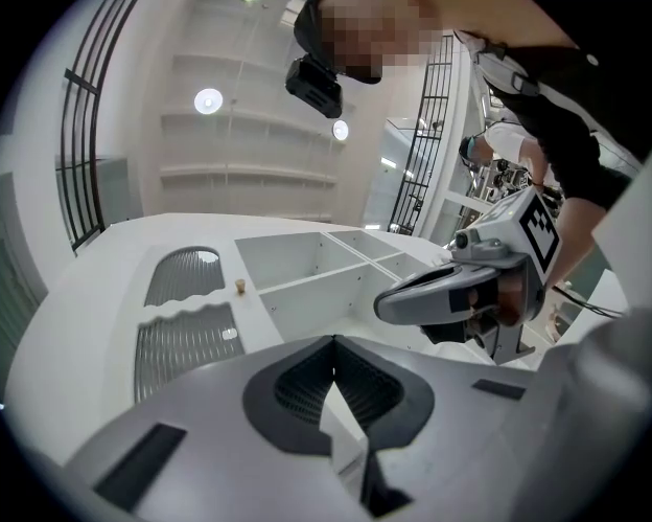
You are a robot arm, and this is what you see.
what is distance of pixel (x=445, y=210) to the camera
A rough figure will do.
It's roughly 3.6 m from the lens.

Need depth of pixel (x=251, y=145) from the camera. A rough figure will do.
I'd say 3.4 m.

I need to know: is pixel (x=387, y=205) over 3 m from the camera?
yes

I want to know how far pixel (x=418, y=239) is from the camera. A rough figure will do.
It's 2.3 m away.

